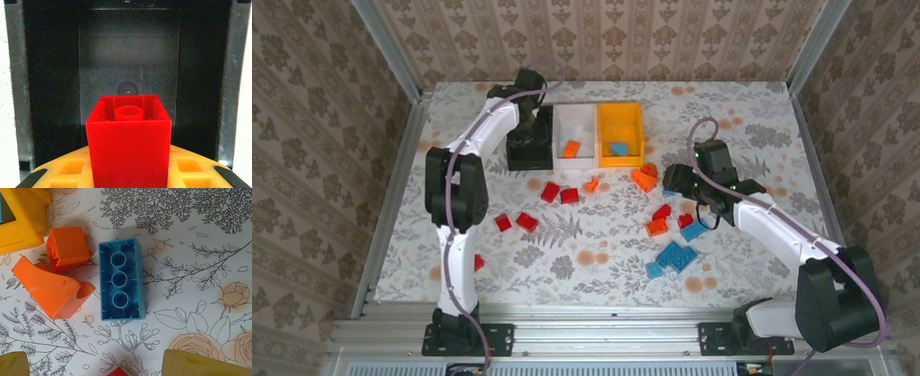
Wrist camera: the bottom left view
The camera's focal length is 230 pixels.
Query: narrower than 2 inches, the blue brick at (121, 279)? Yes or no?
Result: yes
